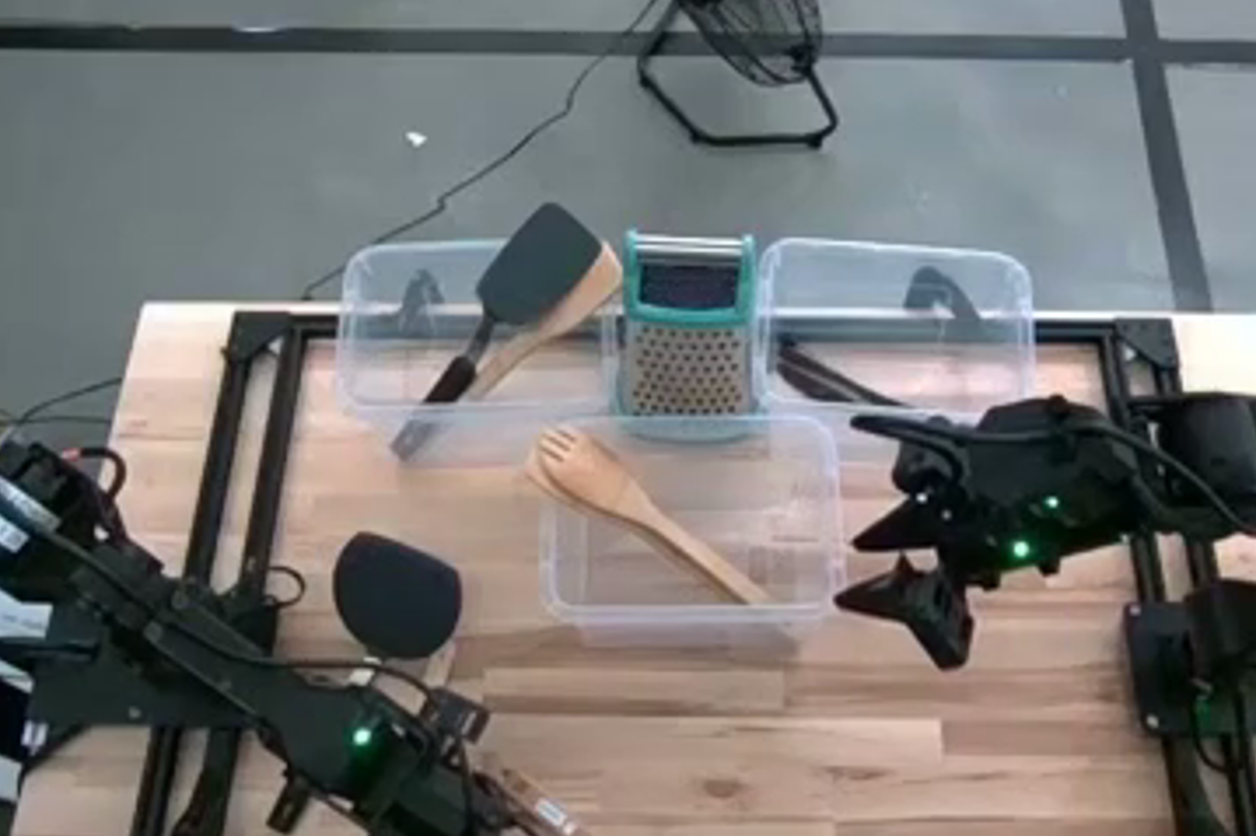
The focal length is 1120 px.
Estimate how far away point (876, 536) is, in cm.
79.0
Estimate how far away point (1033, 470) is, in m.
0.598
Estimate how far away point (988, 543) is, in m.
0.692
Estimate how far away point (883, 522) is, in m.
0.782
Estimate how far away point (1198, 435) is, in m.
0.619
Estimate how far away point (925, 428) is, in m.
0.691
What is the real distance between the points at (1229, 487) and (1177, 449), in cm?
3.9
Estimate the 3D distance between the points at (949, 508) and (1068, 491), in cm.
8.1
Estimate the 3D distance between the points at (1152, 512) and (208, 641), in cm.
56.4
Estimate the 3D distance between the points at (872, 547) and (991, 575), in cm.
10.4
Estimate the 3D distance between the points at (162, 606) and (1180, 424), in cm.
60.7
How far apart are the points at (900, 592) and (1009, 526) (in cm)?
8.0
